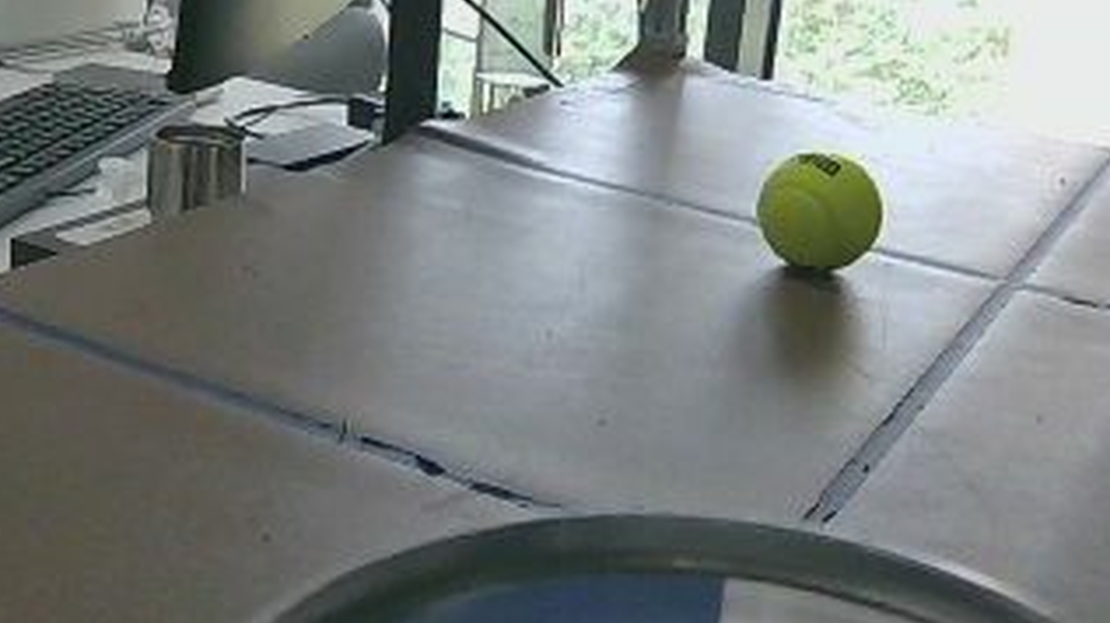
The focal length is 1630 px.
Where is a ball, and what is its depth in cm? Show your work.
Position in the image: (817, 201)
Edge pixels: (758, 210), (880, 210)
Size in the image = 880 - 758 = 122 px
True size ≈ 6.5 cm
Distance = focal length · true size / size in the image = 1630 · 6.5 / 122 = 86.8 cm
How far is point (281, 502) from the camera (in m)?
0.58
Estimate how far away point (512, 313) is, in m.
0.79
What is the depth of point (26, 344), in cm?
69.5
